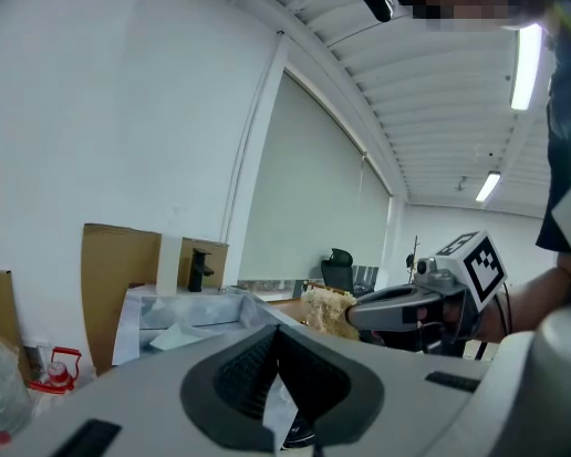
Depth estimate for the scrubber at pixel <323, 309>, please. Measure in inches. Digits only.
7

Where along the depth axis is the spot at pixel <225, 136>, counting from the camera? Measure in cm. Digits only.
77

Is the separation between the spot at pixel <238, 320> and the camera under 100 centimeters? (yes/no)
yes

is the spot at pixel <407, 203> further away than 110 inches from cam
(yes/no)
yes

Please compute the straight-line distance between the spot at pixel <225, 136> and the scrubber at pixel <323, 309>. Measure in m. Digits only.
0.90

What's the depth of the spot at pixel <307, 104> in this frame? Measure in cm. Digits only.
149

